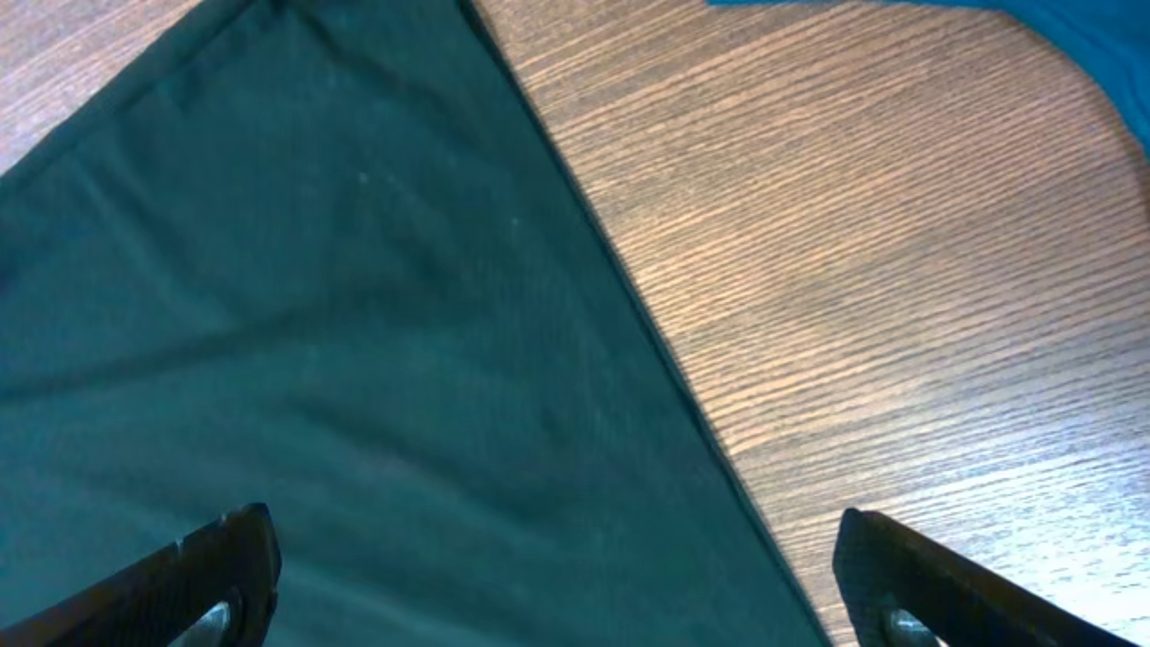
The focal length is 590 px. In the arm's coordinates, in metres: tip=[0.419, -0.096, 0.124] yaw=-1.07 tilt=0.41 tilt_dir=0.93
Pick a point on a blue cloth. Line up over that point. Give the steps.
Blue cloth: at (1107, 36)
Where the gripper would land: (631, 391)
Offset right in the image ≈ 0.146 m
Offset up in the image ≈ 0.119 m
Image right, in the arm's axes = (cos(yaw), sin(yaw)) = (cos(-1.07), sin(-1.07)) = (0.480, -0.877)
Image up, in the arm's axes = (-sin(yaw), cos(yaw)) = (0.877, 0.480)
Move = offset right * image right + offset up * image up = 0.146 * (0.480, -0.877) + 0.119 * (0.877, 0.480) = (0.174, -0.071) m
Goal = tip + move = (0.419, -0.096) + (0.174, -0.071) = (0.593, -0.167) m
Distance to move = sqrt(0.174^2 + (-0.071)^2) = 0.188 m
Lined up before the move (within 0.02 m)? 0.188 >= 0.02, so no
